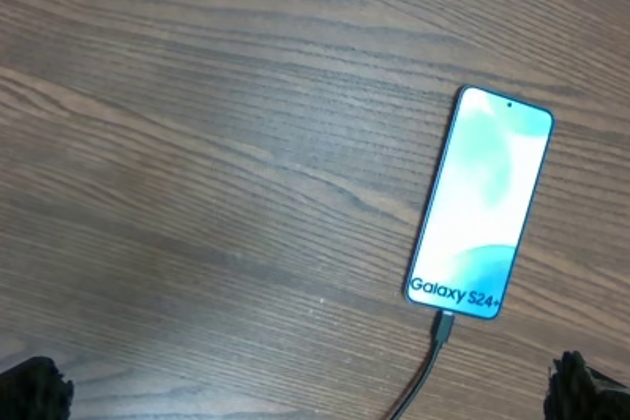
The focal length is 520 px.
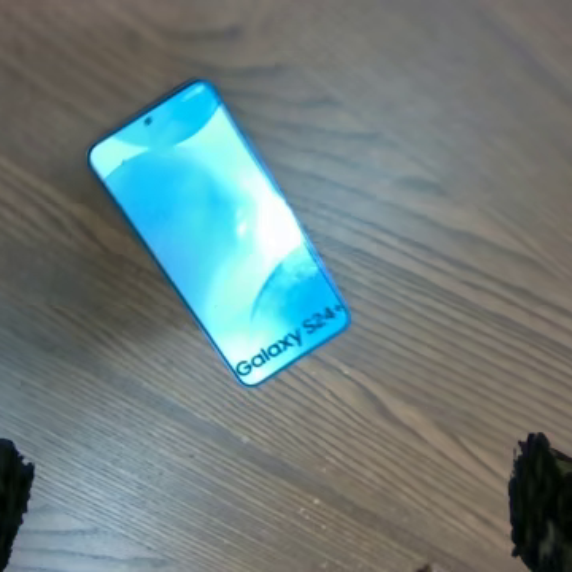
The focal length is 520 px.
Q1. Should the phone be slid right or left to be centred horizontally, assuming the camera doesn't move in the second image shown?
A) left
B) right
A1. B)

